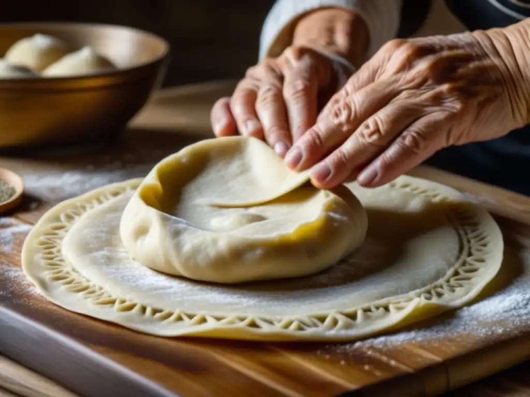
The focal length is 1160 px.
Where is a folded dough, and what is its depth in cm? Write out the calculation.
Location: (238, 217)
Edge pixels: (124, 211), (366, 225)
Span in pixels = sqrt((366 - 124)^2 + (225 - 211)^2) = 242 px
Actual span ≈ 15.7 cm
Depth = focal length * actual span / span in pixels = 1160 * 15.7 / 242 = 75.3 cm
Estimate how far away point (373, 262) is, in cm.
75.3
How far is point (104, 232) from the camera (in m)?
0.781
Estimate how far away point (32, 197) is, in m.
0.870
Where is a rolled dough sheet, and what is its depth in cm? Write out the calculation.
Location: (319, 306)
Edge pixels: (29, 276), (501, 261)
Span in pixels = sqrt((501 - 29)^2 + (276 - 261)^2) = 472 px
Actual span ≈ 29.6 cm
Depth = focal length * actual span / span in pixels = 1160 * 29.6 / 472 = 72.7 cm
